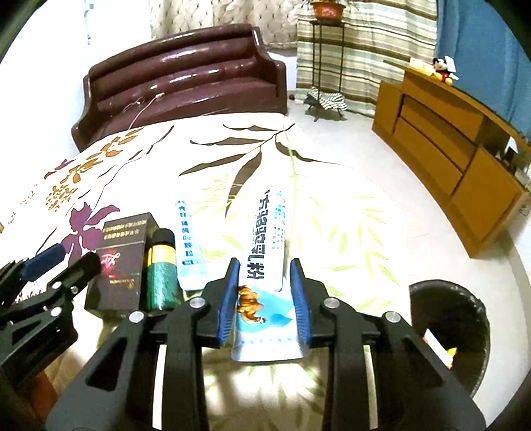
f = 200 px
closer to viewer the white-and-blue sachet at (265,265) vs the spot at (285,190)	the white-and-blue sachet at (265,265)
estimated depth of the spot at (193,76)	151 centimetres
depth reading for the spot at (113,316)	10 centimetres
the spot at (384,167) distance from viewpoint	120 centimetres
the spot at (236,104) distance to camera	147 centimetres
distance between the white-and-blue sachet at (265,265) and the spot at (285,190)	10 centimetres
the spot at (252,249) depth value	11 centimetres
